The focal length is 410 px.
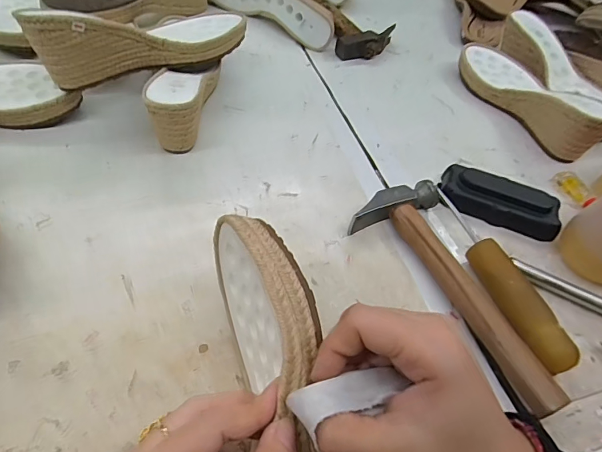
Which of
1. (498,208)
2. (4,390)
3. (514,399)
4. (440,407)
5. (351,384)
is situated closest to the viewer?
(440,407)

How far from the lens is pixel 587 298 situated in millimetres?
346

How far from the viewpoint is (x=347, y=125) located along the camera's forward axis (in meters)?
0.465

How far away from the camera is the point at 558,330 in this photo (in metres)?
0.305

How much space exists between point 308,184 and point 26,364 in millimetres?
261

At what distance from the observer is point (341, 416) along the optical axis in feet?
0.612

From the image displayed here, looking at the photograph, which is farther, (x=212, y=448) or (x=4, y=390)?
(x=4, y=390)

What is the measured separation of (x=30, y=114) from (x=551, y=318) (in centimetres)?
46.9

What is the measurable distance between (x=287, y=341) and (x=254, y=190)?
19.3 centimetres

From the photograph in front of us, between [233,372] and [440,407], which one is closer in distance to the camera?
[440,407]

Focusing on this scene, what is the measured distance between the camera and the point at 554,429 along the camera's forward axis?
284 mm

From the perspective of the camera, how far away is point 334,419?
0.186 m

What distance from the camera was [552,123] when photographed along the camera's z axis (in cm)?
46.1

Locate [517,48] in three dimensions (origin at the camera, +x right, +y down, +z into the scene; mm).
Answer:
(297, -246, 571)

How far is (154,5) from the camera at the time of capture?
51.3 cm

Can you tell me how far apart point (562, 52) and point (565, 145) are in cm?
18.0

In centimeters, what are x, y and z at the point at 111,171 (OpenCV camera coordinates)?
(-17.6, -5.0, 37.0)

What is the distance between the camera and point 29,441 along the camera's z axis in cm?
22.8

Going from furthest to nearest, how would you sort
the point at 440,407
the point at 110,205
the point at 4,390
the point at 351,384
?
the point at 110,205 > the point at 4,390 > the point at 351,384 > the point at 440,407

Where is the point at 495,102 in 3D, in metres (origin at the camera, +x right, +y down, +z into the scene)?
(0.247, -0.158, 0.529)

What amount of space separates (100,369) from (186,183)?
0.571ft

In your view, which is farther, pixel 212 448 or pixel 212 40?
pixel 212 40

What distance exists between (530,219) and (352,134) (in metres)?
0.193
